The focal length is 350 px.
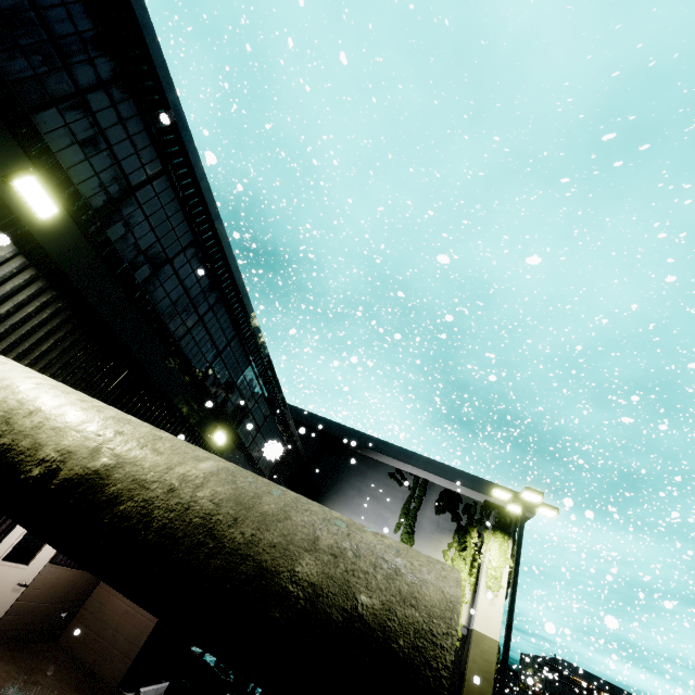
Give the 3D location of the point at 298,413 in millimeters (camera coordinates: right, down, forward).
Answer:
(-2728, 3628, 19188)

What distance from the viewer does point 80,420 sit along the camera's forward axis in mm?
2791

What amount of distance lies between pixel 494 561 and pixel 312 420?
10.4m

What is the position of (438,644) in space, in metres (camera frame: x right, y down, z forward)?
(0.47, 1.53, 1.79)

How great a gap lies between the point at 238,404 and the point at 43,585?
561 centimetres

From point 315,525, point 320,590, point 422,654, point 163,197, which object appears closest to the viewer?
point 422,654

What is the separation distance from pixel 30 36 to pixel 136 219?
2115mm

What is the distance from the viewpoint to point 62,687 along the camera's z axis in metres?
6.91

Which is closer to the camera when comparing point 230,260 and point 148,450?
point 148,450

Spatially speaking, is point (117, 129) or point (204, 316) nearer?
point (117, 129)

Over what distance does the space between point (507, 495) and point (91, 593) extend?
1451 centimetres

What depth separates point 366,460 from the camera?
60.1 ft

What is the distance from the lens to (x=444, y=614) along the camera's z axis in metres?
1.90

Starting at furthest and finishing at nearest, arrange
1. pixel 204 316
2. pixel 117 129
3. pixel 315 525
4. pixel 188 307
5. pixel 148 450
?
pixel 204 316
pixel 188 307
pixel 117 129
pixel 148 450
pixel 315 525

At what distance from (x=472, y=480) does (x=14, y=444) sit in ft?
56.3

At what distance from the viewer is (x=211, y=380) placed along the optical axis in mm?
8117

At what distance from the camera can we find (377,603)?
75.4 inches

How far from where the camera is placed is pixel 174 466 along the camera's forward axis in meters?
2.52

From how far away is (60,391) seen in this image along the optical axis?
313 cm

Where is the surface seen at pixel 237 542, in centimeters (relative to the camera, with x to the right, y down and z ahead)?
(-67, 119, 212)

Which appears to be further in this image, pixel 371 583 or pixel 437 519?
pixel 437 519

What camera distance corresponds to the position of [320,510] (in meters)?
2.45

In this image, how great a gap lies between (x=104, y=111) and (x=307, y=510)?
17.9ft
